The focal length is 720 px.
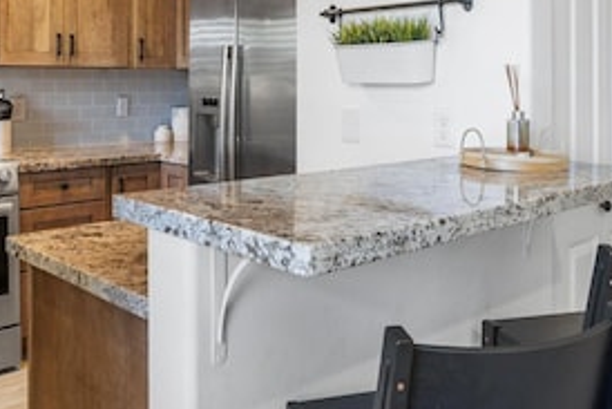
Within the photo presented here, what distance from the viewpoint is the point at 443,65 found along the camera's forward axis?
225 cm

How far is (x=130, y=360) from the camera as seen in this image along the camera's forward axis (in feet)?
4.78

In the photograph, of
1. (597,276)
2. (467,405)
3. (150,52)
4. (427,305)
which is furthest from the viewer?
(150,52)

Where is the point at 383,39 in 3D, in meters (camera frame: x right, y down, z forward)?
(0.25, -0.55, 2.35)

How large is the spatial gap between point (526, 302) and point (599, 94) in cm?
87

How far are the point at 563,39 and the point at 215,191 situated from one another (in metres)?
1.39

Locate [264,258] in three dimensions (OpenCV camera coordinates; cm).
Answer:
(-6, 7, 97)

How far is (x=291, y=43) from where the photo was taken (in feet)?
9.36

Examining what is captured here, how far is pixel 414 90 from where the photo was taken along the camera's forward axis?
236cm

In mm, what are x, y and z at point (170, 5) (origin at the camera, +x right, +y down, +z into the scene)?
(-804, -1180, 4105)

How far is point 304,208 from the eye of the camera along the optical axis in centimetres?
118

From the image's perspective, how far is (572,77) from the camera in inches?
89.7

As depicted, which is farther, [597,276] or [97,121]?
[97,121]

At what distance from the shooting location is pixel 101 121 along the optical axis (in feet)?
13.9

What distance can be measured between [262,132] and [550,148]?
1275 millimetres

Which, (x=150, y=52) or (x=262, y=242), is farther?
(x=150, y=52)

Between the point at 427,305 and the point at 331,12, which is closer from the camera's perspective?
the point at 427,305

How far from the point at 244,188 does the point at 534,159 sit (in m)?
0.72

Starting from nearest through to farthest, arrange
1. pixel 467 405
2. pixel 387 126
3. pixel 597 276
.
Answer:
pixel 467 405
pixel 597 276
pixel 387 126

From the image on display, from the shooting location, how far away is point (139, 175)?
3.73m

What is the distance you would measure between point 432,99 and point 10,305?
2.17 m

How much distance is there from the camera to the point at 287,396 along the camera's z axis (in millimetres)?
1388

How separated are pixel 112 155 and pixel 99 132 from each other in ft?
2.25
